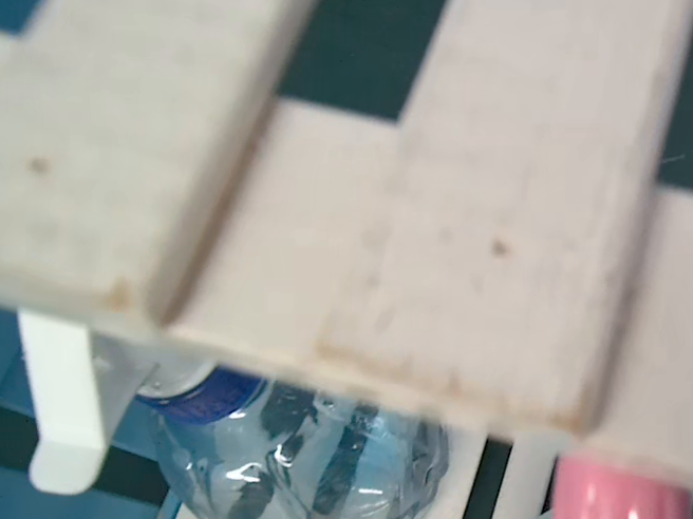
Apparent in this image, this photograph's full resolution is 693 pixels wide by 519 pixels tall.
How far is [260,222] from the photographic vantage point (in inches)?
2.43

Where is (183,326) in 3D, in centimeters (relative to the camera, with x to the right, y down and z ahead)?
(-1.1, 0.5, 6.0)

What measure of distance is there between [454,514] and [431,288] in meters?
0.27

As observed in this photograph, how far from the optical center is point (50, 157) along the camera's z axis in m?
0.07

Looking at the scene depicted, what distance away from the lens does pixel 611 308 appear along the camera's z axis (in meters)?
0.05

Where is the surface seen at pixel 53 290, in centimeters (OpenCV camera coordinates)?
(-2.0, 0.3, 6.2)

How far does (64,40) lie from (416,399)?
4.1 centimetres

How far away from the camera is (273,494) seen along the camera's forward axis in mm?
221

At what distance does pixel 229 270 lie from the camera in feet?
0.20

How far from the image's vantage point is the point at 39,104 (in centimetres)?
6.9

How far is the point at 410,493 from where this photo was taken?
0.26 meters

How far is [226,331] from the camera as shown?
2.30 inches

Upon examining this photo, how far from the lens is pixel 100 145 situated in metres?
0.07

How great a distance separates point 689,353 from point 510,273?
0.047ft

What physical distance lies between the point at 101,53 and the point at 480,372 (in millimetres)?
40

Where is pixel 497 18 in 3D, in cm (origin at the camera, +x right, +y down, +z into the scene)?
(1.3, -1.9, 6.3)

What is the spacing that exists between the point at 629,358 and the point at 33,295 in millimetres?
44
